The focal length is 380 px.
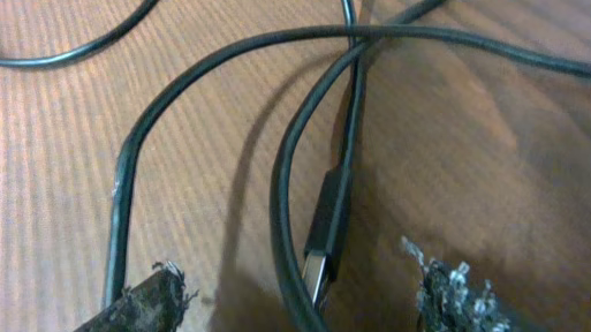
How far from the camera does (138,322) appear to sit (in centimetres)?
6.4

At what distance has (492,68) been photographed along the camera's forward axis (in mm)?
130

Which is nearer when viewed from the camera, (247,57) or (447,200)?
(447,200)

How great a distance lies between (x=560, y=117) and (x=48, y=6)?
27.8 centimetres

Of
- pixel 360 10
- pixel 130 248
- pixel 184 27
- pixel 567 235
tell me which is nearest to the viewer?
pixel 567 235

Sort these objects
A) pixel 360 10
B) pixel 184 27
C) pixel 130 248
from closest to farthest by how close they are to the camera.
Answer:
1. pixel 130 248
2. pixel 360 10
3. pixel 184 27

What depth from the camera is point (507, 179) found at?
0.110m

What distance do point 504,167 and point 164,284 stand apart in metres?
0.099

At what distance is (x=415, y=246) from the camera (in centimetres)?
10.6

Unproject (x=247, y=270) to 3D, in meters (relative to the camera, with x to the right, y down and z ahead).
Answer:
(-0.015, 0.032, 0.115)

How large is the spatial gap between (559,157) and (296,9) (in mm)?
120

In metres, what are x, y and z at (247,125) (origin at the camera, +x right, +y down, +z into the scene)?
(-0.019, -0.016, 0.144)

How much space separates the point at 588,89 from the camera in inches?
4.64

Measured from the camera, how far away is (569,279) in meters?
0.093

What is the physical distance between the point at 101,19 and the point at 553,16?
0.217 metres

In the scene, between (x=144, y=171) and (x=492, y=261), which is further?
(x=144, y=171)

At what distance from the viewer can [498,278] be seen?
9.7 centimetres

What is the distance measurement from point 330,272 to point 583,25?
0.122 metres

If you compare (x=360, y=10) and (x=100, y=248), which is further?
(x=360, y=10)

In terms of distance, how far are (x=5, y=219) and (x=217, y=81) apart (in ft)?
0.342

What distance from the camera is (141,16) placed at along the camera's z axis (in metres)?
0.200

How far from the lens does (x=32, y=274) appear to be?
0.133 metres

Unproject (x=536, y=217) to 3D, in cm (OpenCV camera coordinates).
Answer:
(6.6, 1.4, 10.3)
